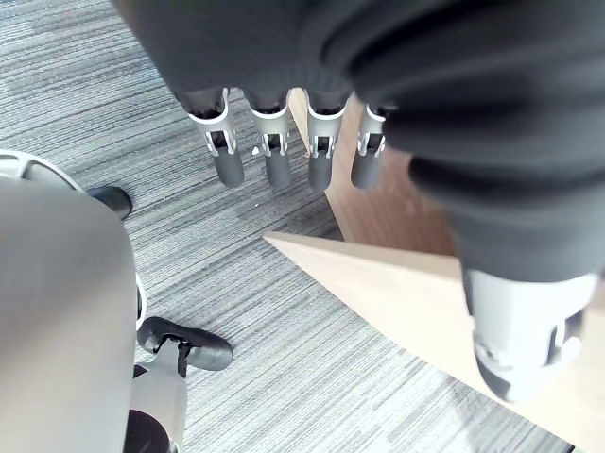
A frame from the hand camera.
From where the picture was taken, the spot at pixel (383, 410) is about 811 millimetres away.
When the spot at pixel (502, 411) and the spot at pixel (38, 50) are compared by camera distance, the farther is the spot at pixel (502, 411).
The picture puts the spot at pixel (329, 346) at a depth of 724 millimetres.
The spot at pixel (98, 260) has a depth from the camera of 129 millimetres.
